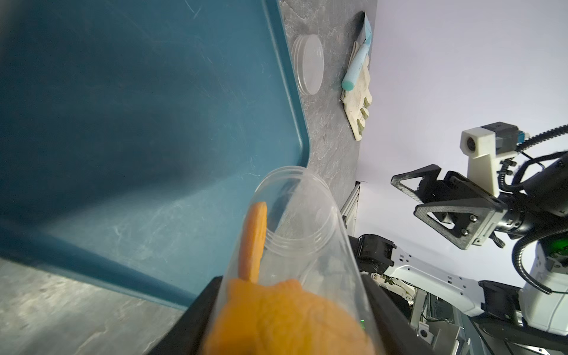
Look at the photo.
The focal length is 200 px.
depth of pixel <207, 57> relative to the tray located at <138, 107>, how much more
Round it. Say it as you would aloud. -> three centimetres
depth of the cloth located at <359, 101> relative to pixel <193, 79>, how much more
Round it. Say it as you would aloud. -> thirty-nine centimetres
depth of pixel <482, 302> relative to pixel <177, 49>, how much more
Round it. Say it as you would aloud. -> twenty-nine centimetres
depth of pixel <417, 277> relative to pixel <494, 190>, how much more
Round it. Say it as you would aloud. -> twenty centimetres
What's the spatial distance between the cloth located at <359, 101> and pixel <494, 190>? Round it. Say it as you would aloud. -> thirty-four centimetres
Find the depth of pixel <140, 42>. Round it. Say it as you would aloud. -> ten centimetres
distance pixel <207, 57> and the tray located at <138, 107>
Round it. Say it as you would aloud. -> six centimetres
